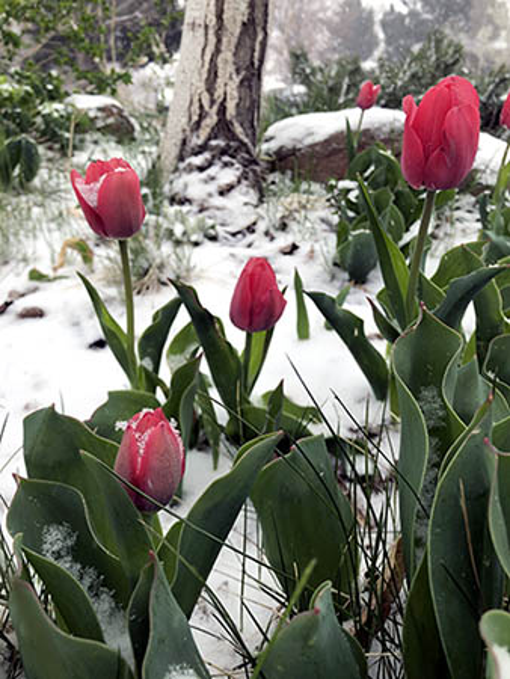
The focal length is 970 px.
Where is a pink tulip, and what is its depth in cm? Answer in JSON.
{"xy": [441, 135], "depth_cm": 59.4}
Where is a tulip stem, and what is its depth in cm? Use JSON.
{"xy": [129, 310], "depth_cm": 65.4}
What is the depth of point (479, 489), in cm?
44.5
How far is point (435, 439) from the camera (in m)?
0.536
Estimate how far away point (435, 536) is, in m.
0.447
